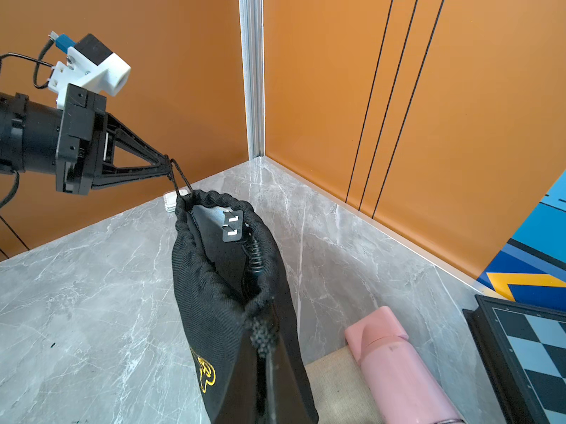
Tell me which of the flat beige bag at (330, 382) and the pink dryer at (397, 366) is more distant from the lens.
the flat beige bag

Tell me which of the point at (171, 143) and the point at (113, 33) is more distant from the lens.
the point at (171, 143)

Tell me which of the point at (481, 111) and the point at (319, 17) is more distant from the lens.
the point at (319, 17)

